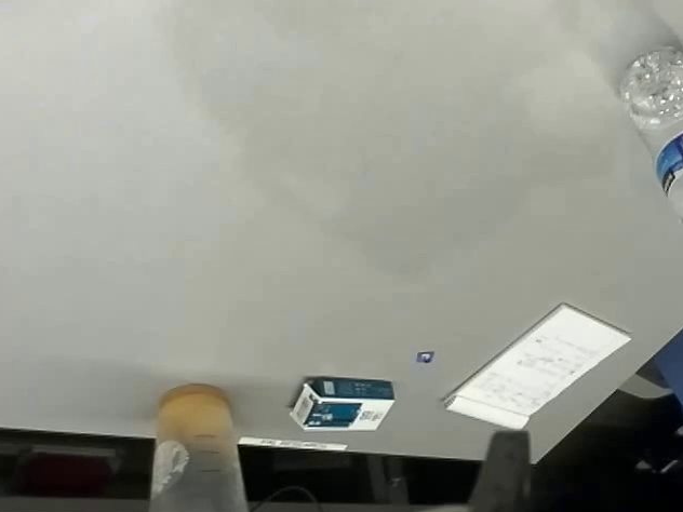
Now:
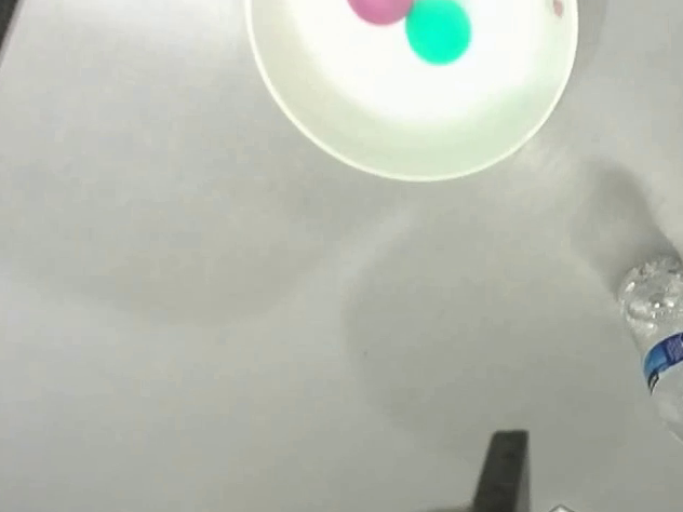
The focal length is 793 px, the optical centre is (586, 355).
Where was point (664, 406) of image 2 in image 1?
[680, 204]
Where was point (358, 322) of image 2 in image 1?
[356, 138]
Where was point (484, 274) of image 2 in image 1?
[483, 78]
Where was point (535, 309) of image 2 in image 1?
[535, 111]
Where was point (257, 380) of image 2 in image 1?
[259, 206]
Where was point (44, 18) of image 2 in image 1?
out of view
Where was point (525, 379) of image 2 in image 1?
[527, 184]
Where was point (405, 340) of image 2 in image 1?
[405, 154]
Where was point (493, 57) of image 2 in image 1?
out of view
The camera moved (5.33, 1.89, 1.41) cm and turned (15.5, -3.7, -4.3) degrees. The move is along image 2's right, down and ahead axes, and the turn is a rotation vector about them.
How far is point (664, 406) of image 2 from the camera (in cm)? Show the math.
Same point in image 1: (680, 204)
Lens distortion: small
Without the rotation = (680, 204) rotated by (-15.5, 3.7, 4.3) degrees = (734, 429)
Disparity in x = 734 - 664 = 70 px
Pixels from centre = 734 - 586 = 148 px
Depth = (focal length * move right - pixels from centre * move ahead) / disparity = (793 * 5.33 - 148 * 1.41) / 70 = (4226.69 - 208.68) / 70 = 4018.01 / 70 = 57.4 cm
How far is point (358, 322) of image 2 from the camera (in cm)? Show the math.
Same point in image 1: (356, 138)
Lens distortion: small
Without the rotation = (356, 138) rotated by (-15.5, 3.7, 4.3) degrees = (426, 345)
Disparity in x = 426 - 358 = 68 px
Pixels from centre = 426 - 586 = -160 px
Depth = (focal length * move right - pixels from centre * move ahead) / disparity = (793 * 5.33 - (-160) * 1.41) / 68 = (4226.69 - (-225.6)) / 68 = 4452.29 / 68 = 65.5 cm
